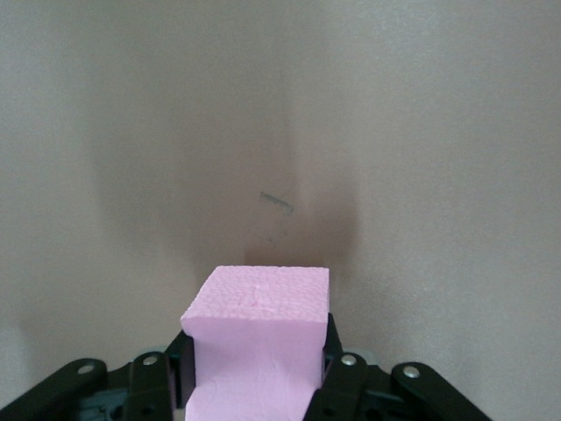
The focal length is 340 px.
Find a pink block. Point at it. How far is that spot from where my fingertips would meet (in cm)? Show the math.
Where the fingertips would meet: at (261, 342), depth: about 16.4 cm
Pink block: at (256, 319), depth: about 12.9 cm
Forward = object depth - fingertip depth = 12.9 - 16.4 = -3.5 cm
Right of the fingertips: about 0.0 cm
Down from the fingertips: about -2.2 cm
Distance = sqrt(forward^2 + right^2 + down^2) = sqrt((-3.5)^2 + 0.0^2 + (-2.2)^2) = 4.1 cm
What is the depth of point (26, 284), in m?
0.21
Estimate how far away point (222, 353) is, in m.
0.13
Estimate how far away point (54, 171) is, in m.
0.20
